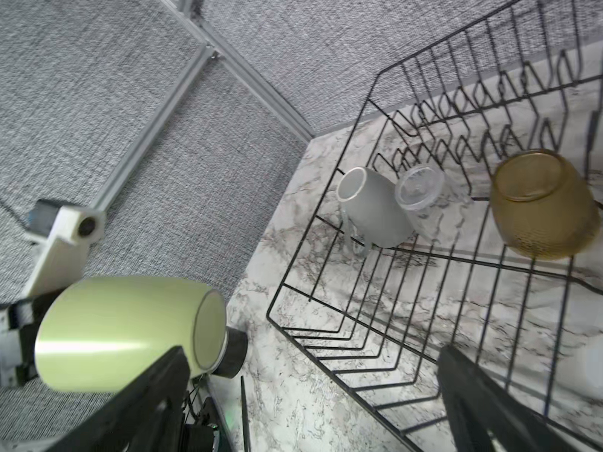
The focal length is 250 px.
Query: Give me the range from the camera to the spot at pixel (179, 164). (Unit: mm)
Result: Approx. 726 mm.
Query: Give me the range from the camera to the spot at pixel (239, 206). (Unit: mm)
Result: Approx. 816 mm.
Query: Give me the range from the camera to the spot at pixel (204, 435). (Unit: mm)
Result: Approx. 495 mm.
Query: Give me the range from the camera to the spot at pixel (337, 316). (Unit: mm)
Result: Approx. 435 mm.
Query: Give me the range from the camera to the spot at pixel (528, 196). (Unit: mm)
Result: Approx. 196 mm.
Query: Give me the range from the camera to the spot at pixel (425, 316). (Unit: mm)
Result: Approx. 318 mm.
